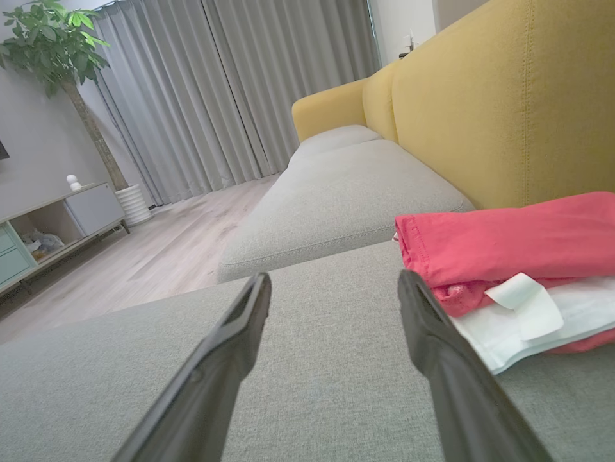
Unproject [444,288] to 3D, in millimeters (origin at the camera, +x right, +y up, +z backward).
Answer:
(99, -41, -219)

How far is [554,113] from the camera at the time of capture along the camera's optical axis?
0.47m

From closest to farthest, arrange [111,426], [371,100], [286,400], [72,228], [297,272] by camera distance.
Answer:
[286,400] < [111,426] < [297,272] < [371,100] < [72,228]

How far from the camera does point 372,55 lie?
10.888 ft

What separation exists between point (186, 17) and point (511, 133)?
3.76 meters

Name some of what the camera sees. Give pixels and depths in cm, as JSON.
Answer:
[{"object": "yellow backrest", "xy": [528, 96], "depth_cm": 47.7}, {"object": "low cabinet", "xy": [3, 250], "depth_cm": 191.6}, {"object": "garment", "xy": [560, 263], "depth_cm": 19.4}]

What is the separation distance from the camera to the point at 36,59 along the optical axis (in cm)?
269.0

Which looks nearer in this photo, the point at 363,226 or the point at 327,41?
the point at 363,226

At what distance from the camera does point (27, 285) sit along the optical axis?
2.18 metres

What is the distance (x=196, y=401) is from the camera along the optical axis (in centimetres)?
6.4

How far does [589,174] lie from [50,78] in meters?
3.76

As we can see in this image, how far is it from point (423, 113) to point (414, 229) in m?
0.85

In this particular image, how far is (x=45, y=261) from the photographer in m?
2.15

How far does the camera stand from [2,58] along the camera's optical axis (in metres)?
2.58

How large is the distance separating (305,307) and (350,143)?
151.2 centimetres

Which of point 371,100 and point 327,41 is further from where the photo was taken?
point 327,41

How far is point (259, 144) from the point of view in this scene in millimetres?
3699

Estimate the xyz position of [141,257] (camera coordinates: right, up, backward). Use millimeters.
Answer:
(-1096, -180, -2156)
